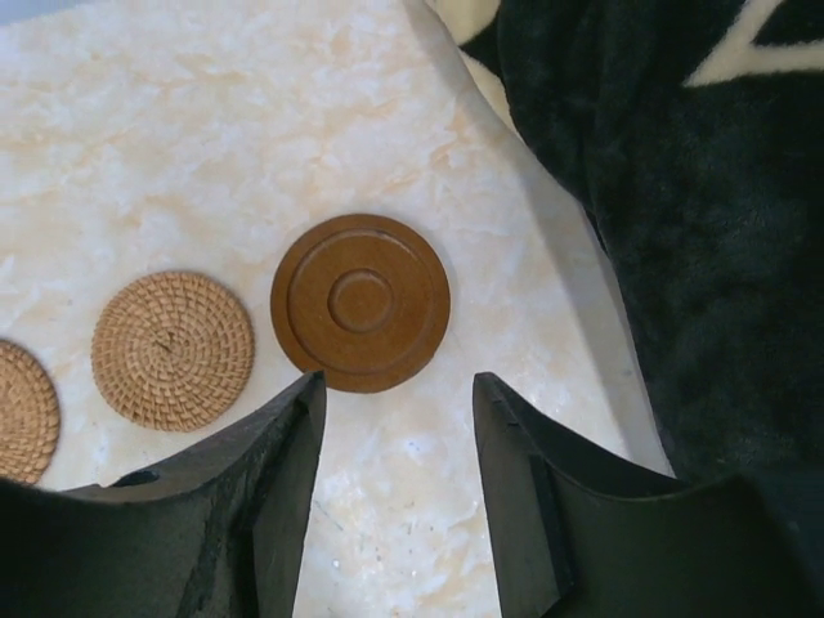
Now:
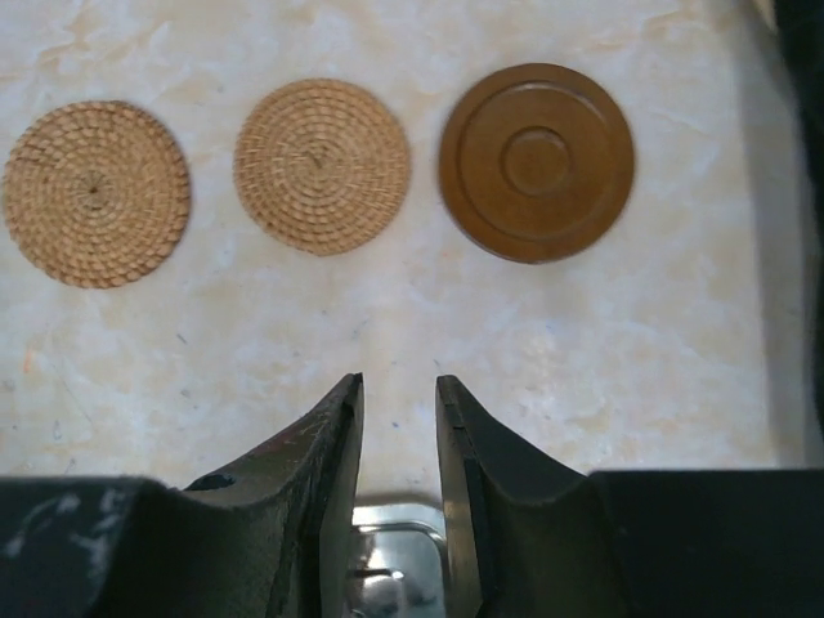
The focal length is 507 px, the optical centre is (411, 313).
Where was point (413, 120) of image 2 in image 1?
[247, 288]
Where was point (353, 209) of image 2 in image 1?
[207, 382]
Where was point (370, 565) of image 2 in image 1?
out of view
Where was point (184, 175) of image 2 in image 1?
[49, 389]
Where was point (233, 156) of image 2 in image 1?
[91, 360]
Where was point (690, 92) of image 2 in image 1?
[484, 204]
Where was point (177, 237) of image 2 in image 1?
[51, 448]
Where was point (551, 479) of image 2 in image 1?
on the gripper
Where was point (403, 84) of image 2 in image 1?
[231, 259]
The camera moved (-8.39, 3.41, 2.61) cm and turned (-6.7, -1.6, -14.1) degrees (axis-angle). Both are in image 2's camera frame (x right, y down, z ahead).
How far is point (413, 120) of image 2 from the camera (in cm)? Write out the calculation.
In image 1: (247, 288)
Lens distortion: small
Without the rotation = (247, 288) rotated by (6.7, 1.6, 14.1) degrees = (278, 191)
Shift in x = 278 - 413 = -135 px
Pixels from centre = 278 - 411 = -133 px
Depth = (focal length * move right - pixels from centre * move ahead) / shift = (507 * (-8.39) - (-133) * 2.61) / (-135) = (-4253.73 - (-347.13)) / (-135) = -3906.6 / (-135) = 28.9 cm
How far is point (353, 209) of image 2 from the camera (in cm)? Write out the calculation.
In image 1: (207, 382)
Lens distortion: small
Without the rotation = (207, 382) rotated by (6.7, 1.6, 14.1) degrees = (221, 273)
Shift in x = 221 - 353 = -132 px
Pixels from centre = 221 - 411 = -190 px
Depth = (focal length * move right - pixels from centre * move ahead) / shift = (507 * (-8.39) - (-190) * 2.61) / (-132) = (-4253.73 - (-495.9)) / (-132) = -3757.83 / (-132) = 28.5 cm
